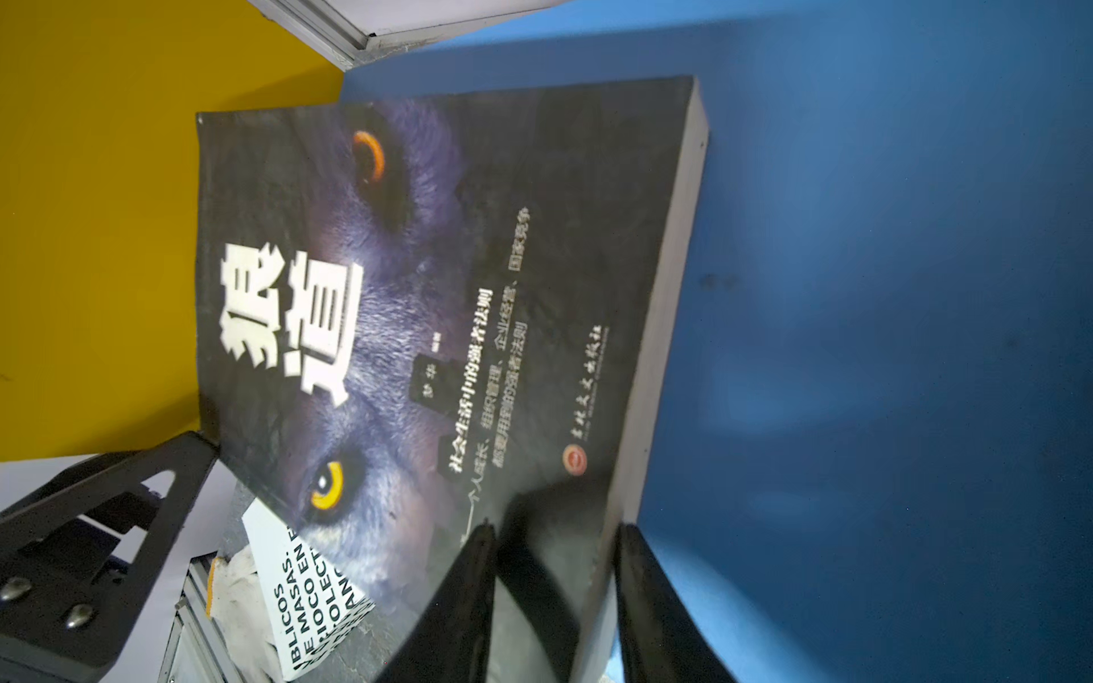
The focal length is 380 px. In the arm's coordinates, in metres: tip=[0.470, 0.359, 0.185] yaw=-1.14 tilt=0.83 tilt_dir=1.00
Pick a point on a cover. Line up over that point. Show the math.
Cover: at (430, 240)
Going straight down, the gripper lands at: (548, 549)
Offset right in the image ≈ -0.031 m
Offset up in the image ≈ 0.077 m
Image right, in the arm's axes = (cos(yaw), sin(yaw)) = (cos(-1.14), sin(-1.14)) = (0.418, -0.909)
Image up, in the arm's axes = (-sin(yaw), cos(yaw)) = (0.909, 0.418)
Move = offset right × image right + offset up × image up = -0.031 × (0.418, -0.909) + 0.077 × (0.909, 0.418) = (0.057, 0.060) m
New position = tip + move = (0.470, 0.359) + (0.057, 0.060) = (0.527, 0.419) m
Distance to move = √(0.057² + 0.060²) = 0.083 m
Lined up already (within 0.02 m)? 0.083 ≥ 0.02, so no
